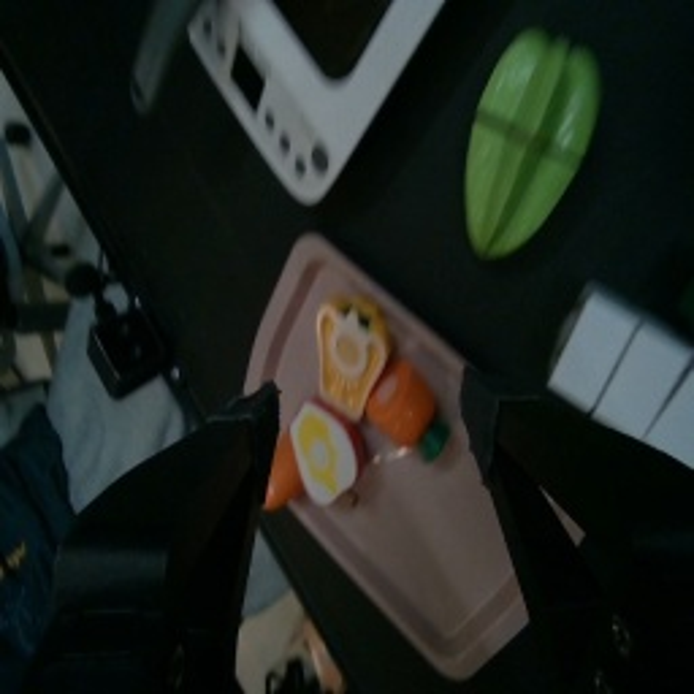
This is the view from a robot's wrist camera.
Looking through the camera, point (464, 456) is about 28.2 centimeters away.
